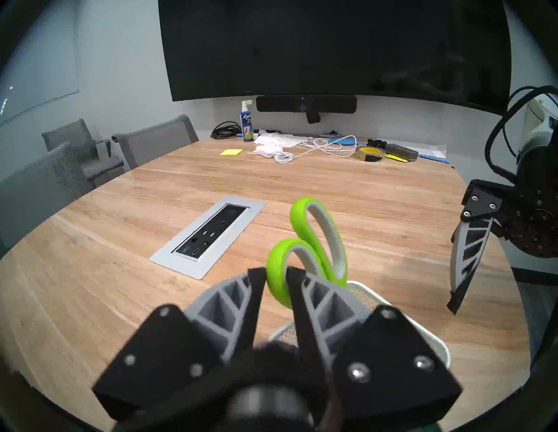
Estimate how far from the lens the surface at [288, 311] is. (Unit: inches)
10.5
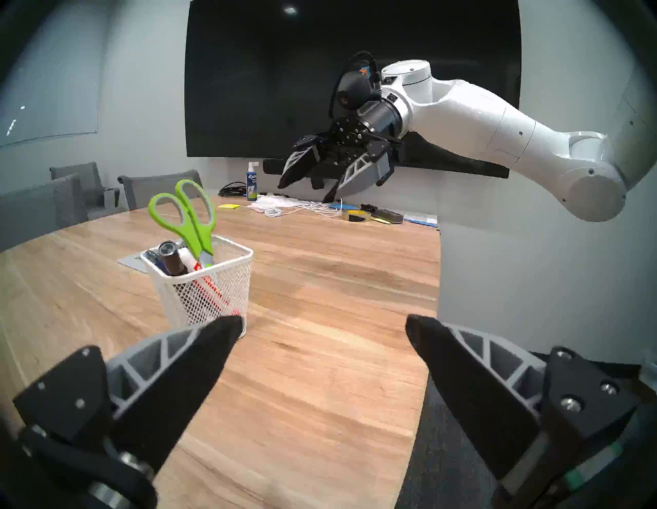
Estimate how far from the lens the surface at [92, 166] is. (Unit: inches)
72.4
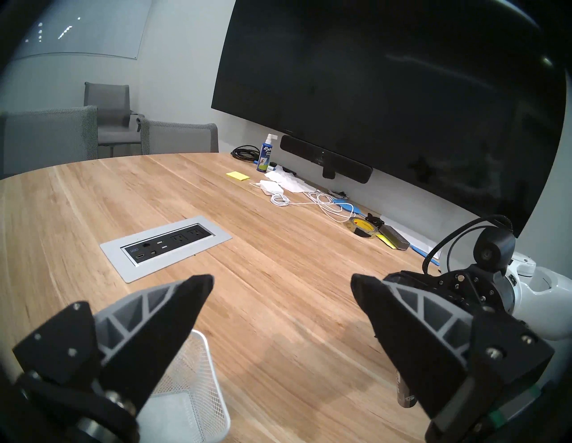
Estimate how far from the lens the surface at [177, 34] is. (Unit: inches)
55.3
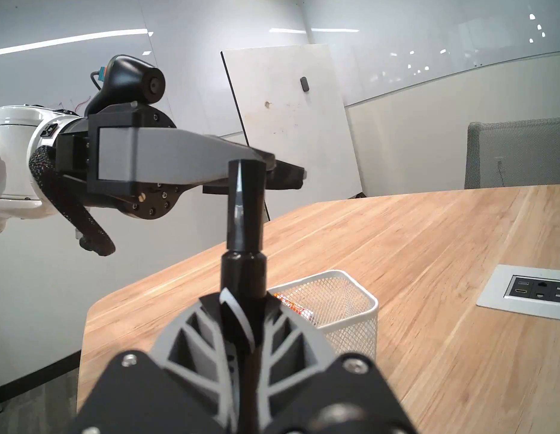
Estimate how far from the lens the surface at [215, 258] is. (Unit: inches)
33.2
